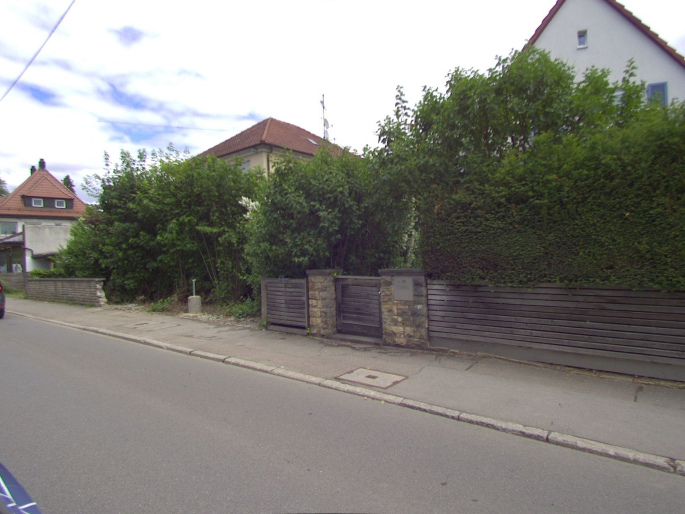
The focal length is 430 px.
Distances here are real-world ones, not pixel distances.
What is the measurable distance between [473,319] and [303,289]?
3.32 meters

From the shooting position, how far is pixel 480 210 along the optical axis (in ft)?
20.3

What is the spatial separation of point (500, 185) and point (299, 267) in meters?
4.59

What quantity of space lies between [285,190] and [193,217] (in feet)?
21.8

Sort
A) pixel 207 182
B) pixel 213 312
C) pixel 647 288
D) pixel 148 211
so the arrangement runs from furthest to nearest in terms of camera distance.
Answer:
pixel 148 211 > pixel 207 182 > pixel 213 312 > pixel 647 288

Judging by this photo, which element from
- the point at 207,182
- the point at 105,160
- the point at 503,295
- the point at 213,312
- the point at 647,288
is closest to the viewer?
the point at 647,288

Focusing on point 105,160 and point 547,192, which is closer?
point 547,192

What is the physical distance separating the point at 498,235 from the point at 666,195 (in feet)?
6.07

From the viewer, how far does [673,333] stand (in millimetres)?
4827

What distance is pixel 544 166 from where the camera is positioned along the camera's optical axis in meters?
5.81

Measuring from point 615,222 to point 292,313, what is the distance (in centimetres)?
561

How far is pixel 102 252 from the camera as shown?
55.7 ft

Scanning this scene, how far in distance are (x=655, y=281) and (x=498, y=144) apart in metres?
2.81

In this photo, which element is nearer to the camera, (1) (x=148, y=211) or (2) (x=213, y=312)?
(2) (x=213, y=312)

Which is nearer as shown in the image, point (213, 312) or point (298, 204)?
point (298, 204)

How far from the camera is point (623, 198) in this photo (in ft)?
16.6

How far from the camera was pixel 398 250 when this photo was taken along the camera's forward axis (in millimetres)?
11342

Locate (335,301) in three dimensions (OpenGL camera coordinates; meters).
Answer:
(-0.13, -0.81, -8.06)

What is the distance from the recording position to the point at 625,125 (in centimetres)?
570

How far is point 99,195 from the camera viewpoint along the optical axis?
51.6 feet

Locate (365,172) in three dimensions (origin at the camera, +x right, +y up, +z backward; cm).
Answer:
(48, 169, -884)

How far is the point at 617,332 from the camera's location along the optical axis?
513 cm

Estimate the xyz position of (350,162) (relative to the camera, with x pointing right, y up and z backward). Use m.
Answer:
(0.15, 1.75, -8.18)
